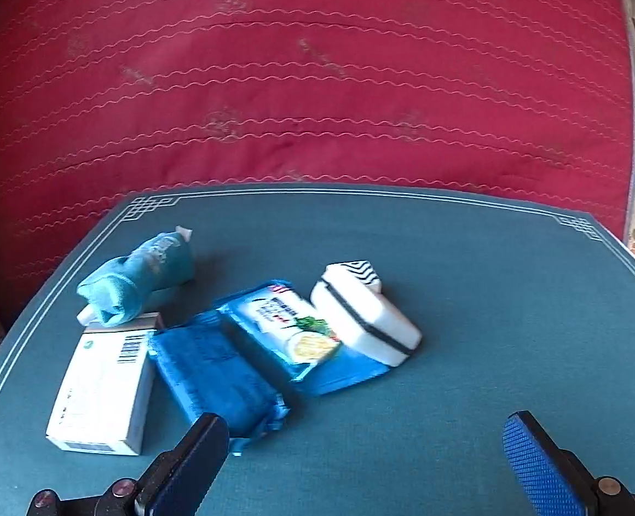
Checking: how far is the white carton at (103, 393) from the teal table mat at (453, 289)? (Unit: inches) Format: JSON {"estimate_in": 11.0}
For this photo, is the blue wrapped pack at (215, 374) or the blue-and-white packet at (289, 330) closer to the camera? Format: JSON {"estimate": "blue wrapped pack"}
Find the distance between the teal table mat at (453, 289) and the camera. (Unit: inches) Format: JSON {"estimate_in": 10.9}
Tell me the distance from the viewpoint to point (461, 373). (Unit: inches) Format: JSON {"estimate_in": 7.8}
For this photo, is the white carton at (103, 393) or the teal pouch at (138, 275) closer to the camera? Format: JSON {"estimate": "white carton"}
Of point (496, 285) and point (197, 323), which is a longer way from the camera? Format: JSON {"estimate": "point (496, 285)"}
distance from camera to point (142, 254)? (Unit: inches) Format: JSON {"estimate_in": 8.9}
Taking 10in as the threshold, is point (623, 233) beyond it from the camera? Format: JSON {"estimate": true}
